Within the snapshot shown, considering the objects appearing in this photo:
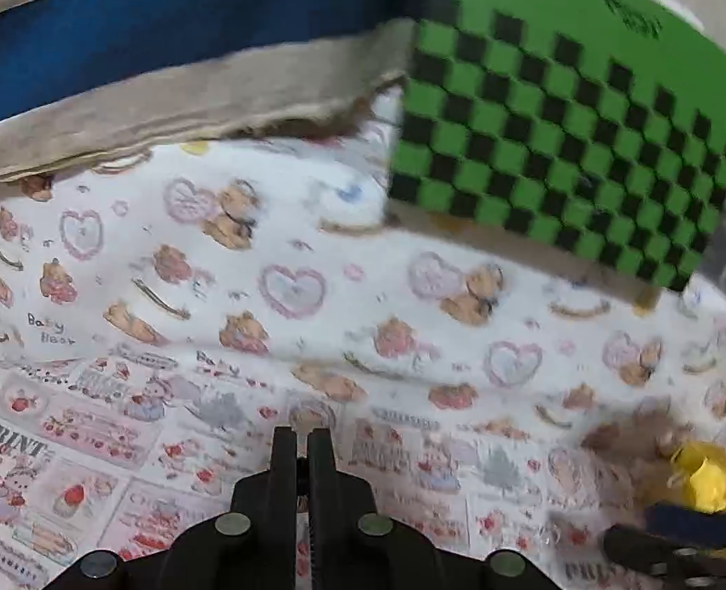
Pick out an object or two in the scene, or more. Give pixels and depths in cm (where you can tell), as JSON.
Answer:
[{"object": "printed cloth", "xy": [101, 442], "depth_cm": 19.1}, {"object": "box", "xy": [713, 480]}]

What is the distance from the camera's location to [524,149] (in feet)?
0.544

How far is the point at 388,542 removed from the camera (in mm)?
71

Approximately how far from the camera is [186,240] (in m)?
0.219

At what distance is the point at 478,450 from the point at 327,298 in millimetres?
136

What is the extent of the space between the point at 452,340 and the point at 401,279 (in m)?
0.047

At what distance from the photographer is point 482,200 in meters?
0.180

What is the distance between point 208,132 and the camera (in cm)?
20.5

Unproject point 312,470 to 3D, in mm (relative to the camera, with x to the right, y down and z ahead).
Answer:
(-12, 43, 99)

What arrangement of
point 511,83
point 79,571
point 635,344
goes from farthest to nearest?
point 635,344
point 511,83
point 79,571

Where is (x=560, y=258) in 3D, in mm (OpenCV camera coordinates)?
(106, -20, 211)

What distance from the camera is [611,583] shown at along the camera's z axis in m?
0.178

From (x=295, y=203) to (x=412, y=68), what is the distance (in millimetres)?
88

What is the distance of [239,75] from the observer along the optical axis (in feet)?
0.626

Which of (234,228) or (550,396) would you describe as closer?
(234,228)

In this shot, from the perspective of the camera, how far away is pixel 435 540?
0.189m

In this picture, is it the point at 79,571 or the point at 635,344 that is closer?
the point at 79,571

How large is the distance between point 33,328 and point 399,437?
26.7cm
